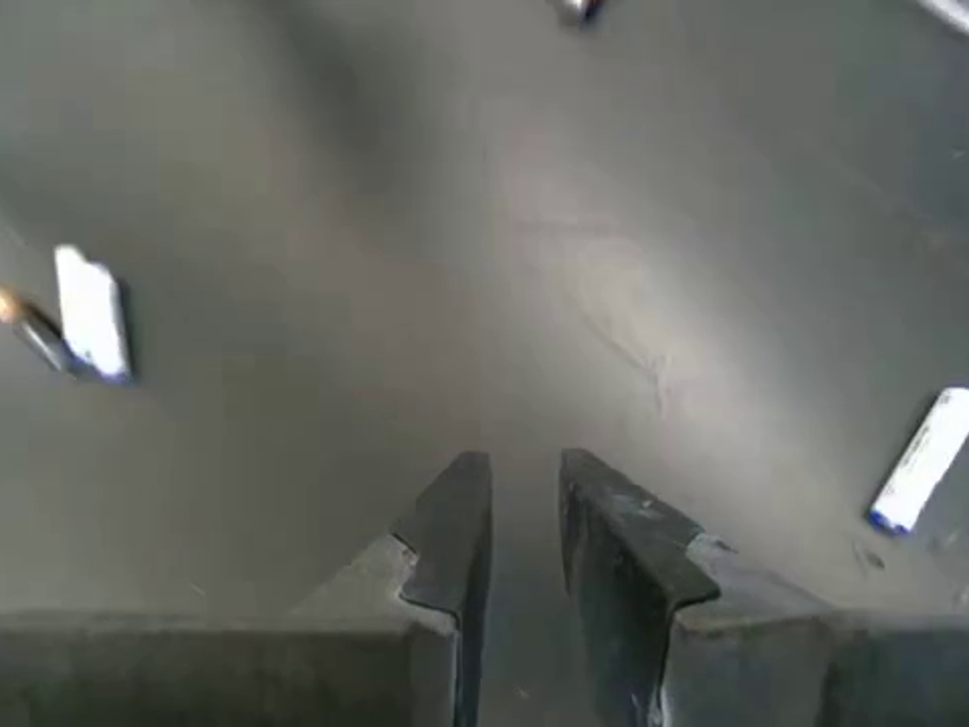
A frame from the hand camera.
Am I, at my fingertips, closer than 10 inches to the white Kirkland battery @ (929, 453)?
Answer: yes
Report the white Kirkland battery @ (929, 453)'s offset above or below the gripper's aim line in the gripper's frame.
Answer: down by 1.2 inches
